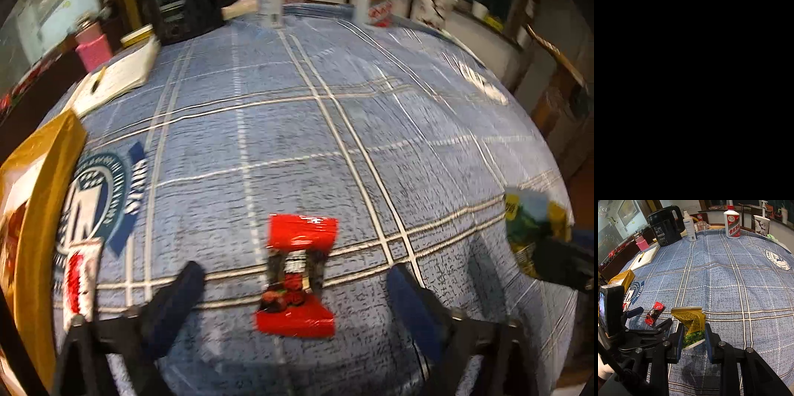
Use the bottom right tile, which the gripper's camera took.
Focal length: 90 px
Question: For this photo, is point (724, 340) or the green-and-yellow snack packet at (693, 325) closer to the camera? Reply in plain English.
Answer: For point (724, 340) versus the green-and-yellow snack packet at (693, 325), closer to the camera is the green-and-yellow snack packet at (693, 325).

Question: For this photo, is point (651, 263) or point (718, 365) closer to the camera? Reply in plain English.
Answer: For point (651, 263) versus point (718, 365), closer to the camera is point (718, 365).

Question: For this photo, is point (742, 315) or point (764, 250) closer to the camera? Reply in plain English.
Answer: For point (742, 315) versus point (764, 250), closer to the camera is point (742, 315).

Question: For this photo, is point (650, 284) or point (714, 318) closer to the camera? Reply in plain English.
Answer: For point (650, 284) versus point (714, 318), closer to the camera is point (714, 318).

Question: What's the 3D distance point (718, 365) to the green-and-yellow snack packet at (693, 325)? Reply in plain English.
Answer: Point (718, 365) and the green-and-yellow snack packet at (693, 325) sit about 9.5 cm from each other.

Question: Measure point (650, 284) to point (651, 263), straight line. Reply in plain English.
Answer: Point (651, 263) lies at a distance from point (650, 284) of about 15.4 cm.

